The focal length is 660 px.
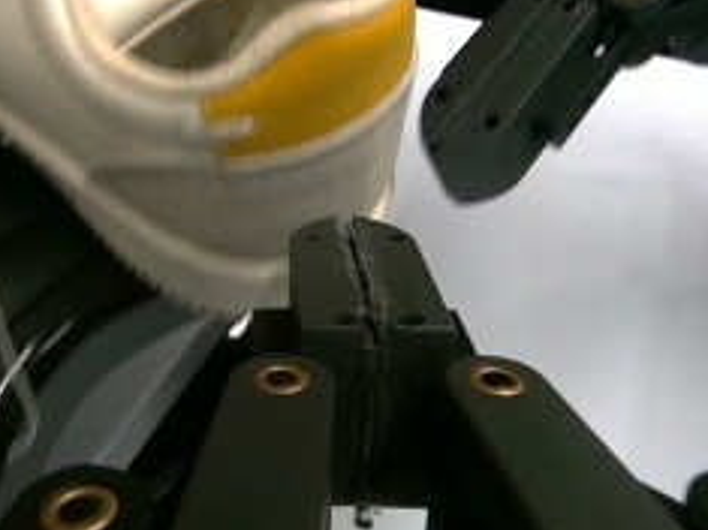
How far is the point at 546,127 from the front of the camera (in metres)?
0.129

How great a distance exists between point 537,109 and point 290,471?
0.093 metres

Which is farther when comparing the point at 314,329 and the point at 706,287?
the point at 706,287

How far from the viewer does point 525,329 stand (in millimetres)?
280

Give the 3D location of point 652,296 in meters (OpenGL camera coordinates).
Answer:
(0.128, -0.013, -0.297)

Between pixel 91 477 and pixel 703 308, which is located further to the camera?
pixel 703 308

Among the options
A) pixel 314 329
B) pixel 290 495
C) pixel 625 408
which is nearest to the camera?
pixel 290 495

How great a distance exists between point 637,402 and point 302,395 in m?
0.228

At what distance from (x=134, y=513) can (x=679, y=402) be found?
25.5 centimetres

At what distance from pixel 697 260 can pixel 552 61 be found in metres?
0.228

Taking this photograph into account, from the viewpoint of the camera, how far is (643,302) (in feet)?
0.964

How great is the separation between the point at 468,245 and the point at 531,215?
0.132ft

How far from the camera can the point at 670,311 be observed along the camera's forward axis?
0.292 metres

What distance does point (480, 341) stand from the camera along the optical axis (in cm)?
27.3

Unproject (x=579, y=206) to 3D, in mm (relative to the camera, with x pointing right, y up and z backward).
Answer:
(110, 29, -333)

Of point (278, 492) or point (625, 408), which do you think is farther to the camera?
point (625, 408)

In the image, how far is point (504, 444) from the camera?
0.062m

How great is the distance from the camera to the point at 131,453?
0.229 metres

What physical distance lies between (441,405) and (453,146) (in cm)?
6.3

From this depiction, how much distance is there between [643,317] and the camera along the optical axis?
0.948ft

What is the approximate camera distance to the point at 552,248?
311 millimetres

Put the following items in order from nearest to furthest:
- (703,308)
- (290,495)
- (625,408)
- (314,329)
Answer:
(290,495) < (314,329) < (625,408) < (703,308)

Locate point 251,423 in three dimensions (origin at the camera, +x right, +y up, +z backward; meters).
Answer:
(-0.010, -0.015, -0.062)
